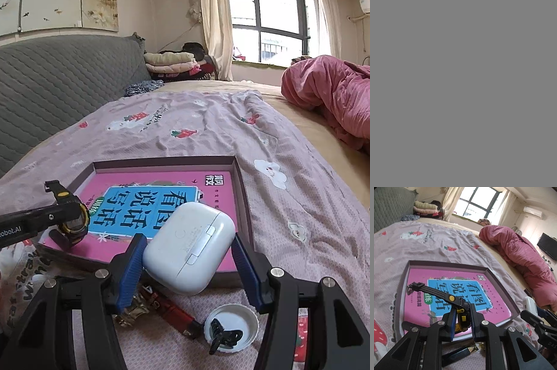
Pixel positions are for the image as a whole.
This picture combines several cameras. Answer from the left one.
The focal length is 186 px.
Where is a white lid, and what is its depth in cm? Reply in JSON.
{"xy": [231, 327], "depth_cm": 13.3}
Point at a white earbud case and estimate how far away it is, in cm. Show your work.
Position in the image: (189, 246)
Edges: (160, 228), (219, 265)
Apparent size = √((219 − 160)² + (265 − 228)²) = 70 px
Physical size ≈ 4.1 cm
Distance from the camera = focal length × physical size ÷ apparent size = 186 × 4.1 ÷ 70 = 10.9 cm
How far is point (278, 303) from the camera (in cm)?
5.6
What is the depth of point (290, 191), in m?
0.295
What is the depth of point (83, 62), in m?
0.785
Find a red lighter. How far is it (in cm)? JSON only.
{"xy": [177, 311], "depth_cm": 14.9}
